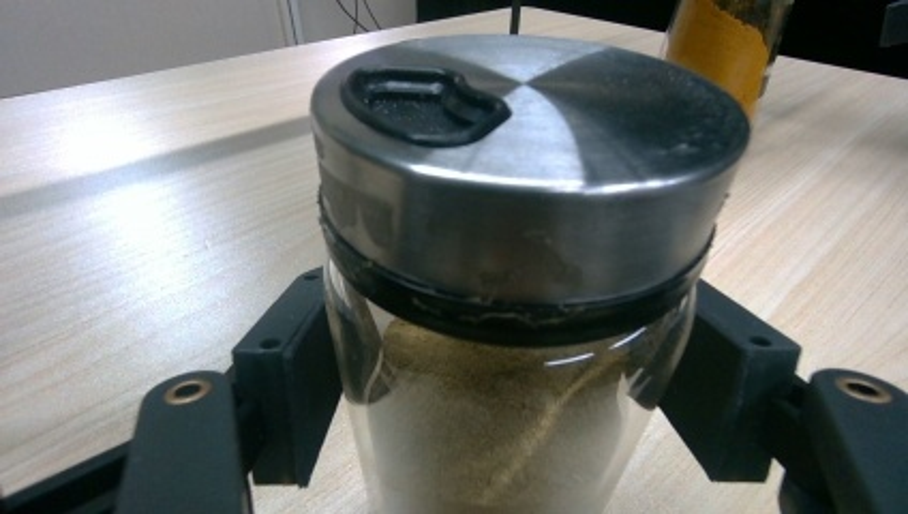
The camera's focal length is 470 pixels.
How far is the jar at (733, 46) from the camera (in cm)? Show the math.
Actual span ≈ 8.0 cm
Opposite edges: (670, 26), (774, 59)
Span in the image = sqrt((774 - 670)^2 + (59 - 26)^2) = 109 px
Distance from the camera = focal length * actual span / span in the image = 470 * 8.0 / 109 = 34.5 cm
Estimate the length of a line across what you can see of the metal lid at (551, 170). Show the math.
Actual span ≈ 5.2 cm
Opposite edges: (322, 170), (731, 170)
Span in the image = 731 - 322 = 409 px
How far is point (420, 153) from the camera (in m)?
0.056
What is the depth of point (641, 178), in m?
0.053
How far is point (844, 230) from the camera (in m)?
0.296
